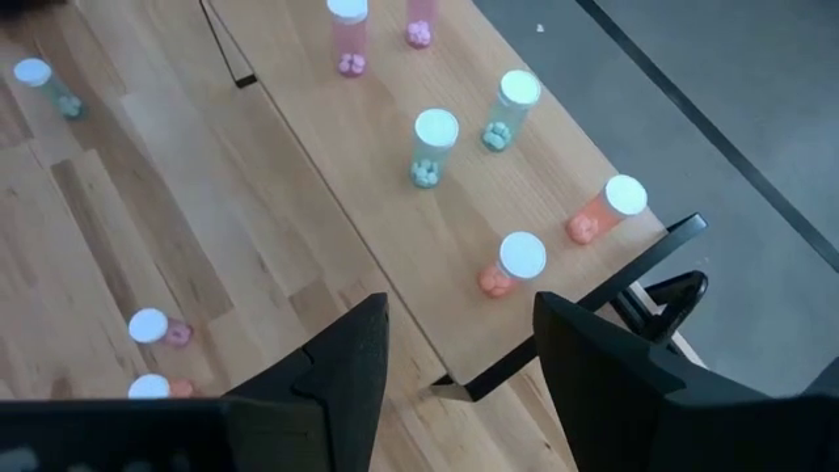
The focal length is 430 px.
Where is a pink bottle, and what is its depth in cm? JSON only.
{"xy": [619, 202], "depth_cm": 25.3}
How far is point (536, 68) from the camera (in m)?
1.640
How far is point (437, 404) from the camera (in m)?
0.400
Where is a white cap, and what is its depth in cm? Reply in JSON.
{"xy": [522, 255], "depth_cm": 23.4}
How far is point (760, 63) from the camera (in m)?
1.800
